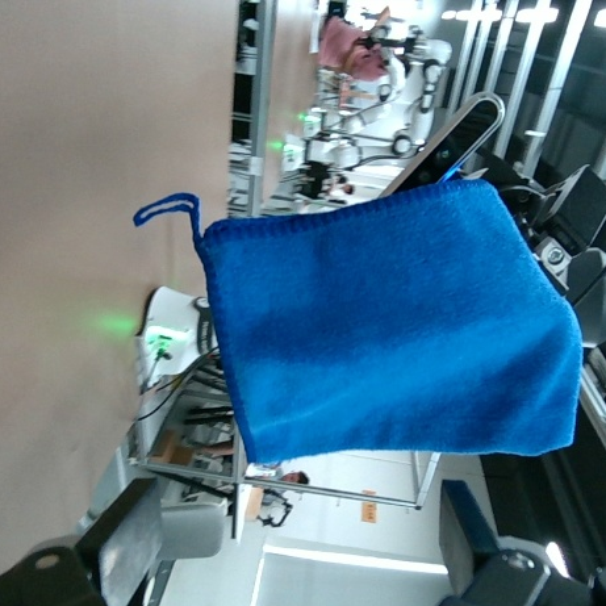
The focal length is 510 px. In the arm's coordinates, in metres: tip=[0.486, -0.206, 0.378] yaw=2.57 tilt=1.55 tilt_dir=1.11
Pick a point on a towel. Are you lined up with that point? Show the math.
Towel: at (388, 335)
Where the gripper would land if lowered straight down: left of the picture
Error right in the picture ~ 0.062 m
Error up in the picture ~ -0.096 m
Picture right, in the arm's axes = (cos(yaw), sin(yaw)) = (cos(2.57), sin(2.57)) = (-0.841, 0.541)
Picture up, in the arm's axes = (-sin(yaw), cos(yaw)) = (-0.541, -0.841)
Move = error right * picture right + error up * picture up = 0.062 * (-0.841, 0.541) + (-0.096) * (-0.541, -0.841) = (0.000, 0.114) m
Goal = tip + move = (0.486, -0.206) + (0.000, 0.114) = (0.486, -0.092) m
Length of the move = sqrt(0.000**2 + 0.114**2) = 0.114 m
Lined up (within 0.02 m)? 0.114 >= 0.02, so no
